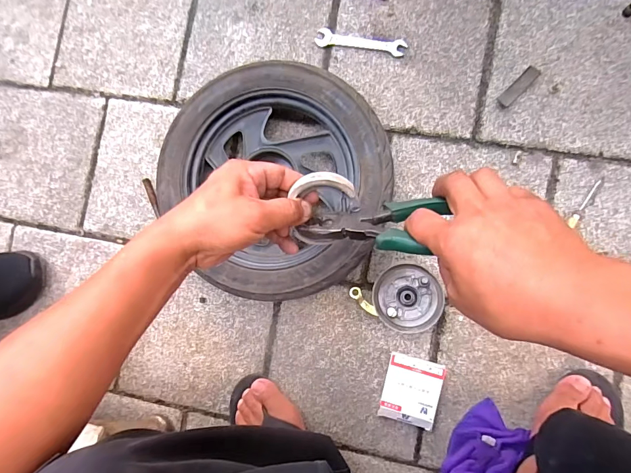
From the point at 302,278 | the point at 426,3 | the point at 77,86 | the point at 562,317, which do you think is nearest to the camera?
the point at 562,317

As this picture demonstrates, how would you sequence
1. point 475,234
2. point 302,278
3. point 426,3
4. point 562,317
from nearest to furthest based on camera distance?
1. point 562,317
2. point 475,234
3. point 302,278
4. point 426,3

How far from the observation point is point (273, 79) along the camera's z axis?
54.0cm

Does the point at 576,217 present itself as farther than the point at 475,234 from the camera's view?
Yes

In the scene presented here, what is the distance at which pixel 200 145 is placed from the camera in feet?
1.858

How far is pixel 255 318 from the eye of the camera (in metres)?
0.606

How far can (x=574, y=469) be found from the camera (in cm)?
40.6

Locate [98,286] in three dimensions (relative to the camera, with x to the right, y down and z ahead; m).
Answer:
(-0.170, 0.039, 0.294)

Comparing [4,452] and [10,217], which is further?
[10,217]

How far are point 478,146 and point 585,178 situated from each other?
15.8 centimetres

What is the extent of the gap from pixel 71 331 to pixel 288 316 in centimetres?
35.9

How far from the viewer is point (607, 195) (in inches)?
21.45

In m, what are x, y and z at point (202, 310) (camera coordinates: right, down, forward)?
(-0.186, 0.122, 0.617)

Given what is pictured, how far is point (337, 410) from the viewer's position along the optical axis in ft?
1.918

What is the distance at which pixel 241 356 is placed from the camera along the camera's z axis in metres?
0.609

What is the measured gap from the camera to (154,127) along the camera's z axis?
64.1 cm

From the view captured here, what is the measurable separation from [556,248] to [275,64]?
444mm

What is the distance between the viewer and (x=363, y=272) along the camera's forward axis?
0.590m

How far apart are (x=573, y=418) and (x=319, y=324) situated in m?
0.338

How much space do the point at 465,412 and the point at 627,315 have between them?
415mm

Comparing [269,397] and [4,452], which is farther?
[269,397]

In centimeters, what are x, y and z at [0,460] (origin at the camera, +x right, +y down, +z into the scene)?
(-19.4, 13.8, 23.0)

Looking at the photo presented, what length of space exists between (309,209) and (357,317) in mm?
274
